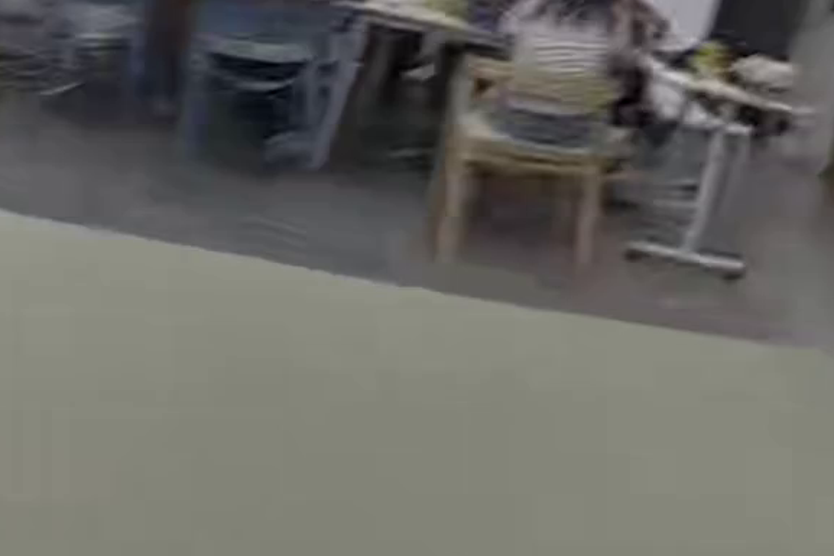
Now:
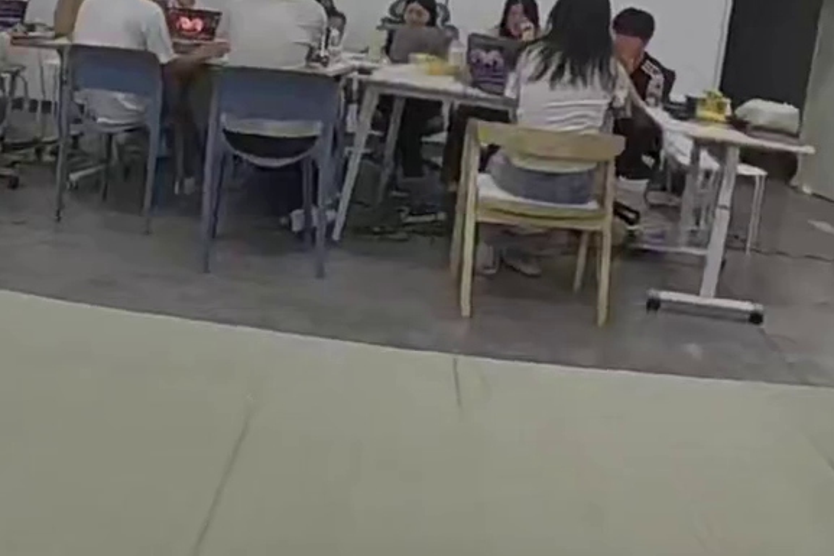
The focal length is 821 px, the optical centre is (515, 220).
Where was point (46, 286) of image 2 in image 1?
[19, 203]
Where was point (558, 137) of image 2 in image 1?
[556, 79]
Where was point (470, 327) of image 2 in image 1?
[449, 265]
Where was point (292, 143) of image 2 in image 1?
[280, 68]
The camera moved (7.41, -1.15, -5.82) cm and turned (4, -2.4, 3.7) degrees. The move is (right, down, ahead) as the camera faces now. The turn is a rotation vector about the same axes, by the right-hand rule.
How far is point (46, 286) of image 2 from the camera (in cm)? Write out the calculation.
Same point in image 1: (19, 203)
Lens distortion: too large to triangulate
Depth by eye ≈ 261.3 cm
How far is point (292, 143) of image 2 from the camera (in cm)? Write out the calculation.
Same point in image 1: (280, 68)
Lens distortion: too large to triangulate
Depth by eye ≈ 311.2 cm
